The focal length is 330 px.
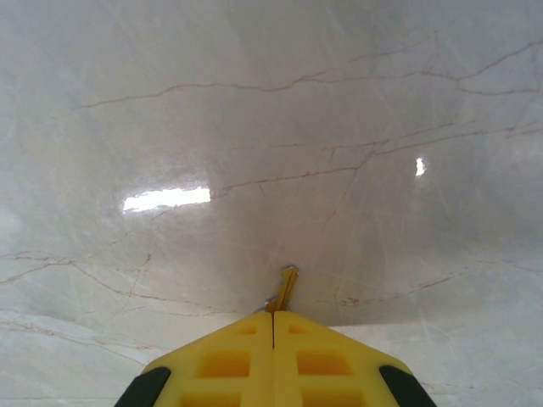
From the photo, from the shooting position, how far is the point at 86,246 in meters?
0.09

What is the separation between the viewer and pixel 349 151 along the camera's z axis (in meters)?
0.07

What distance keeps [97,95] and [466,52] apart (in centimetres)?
6.8

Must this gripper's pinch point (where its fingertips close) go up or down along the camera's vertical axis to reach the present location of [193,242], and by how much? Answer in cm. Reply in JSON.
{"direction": "up", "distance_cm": 2.6}

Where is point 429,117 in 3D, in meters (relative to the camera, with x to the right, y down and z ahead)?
(0.030, -0.016, 0.062)

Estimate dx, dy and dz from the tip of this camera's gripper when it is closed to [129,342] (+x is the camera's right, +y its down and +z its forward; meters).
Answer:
(-0.046, 0.010, 0.015)

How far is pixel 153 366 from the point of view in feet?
0.21

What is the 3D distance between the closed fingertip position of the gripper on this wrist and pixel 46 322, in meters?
0.07

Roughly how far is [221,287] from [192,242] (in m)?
0.02

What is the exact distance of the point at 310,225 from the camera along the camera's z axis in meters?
0.08

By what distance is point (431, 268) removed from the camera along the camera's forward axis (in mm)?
80

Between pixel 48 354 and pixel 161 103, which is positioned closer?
pixel 161 103

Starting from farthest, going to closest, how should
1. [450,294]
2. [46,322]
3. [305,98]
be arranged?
[46,322] > [450,294] > [305,98]

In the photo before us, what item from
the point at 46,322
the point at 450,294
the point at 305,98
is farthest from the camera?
the point at 46,322

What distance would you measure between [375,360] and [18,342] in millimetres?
119

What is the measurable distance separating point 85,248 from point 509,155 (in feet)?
0.33

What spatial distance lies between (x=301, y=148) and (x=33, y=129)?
5.7 cm

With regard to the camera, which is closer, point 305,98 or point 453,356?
point 305,98

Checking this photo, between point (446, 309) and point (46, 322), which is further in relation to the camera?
point (46, 322)

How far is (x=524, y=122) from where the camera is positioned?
60mm

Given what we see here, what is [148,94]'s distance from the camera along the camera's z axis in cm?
6.4

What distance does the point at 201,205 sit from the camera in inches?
3.03

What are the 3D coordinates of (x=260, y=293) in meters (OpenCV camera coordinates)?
(-0.002, 0.024, 0.090)

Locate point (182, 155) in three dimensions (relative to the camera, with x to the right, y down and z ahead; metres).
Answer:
(-0.018, -0.010, 0.071)

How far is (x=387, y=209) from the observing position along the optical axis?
7.3cm

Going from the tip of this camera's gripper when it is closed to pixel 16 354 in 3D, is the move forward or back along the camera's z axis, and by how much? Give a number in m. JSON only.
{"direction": "forward", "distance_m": 0.026}

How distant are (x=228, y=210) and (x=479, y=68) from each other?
0.182ft
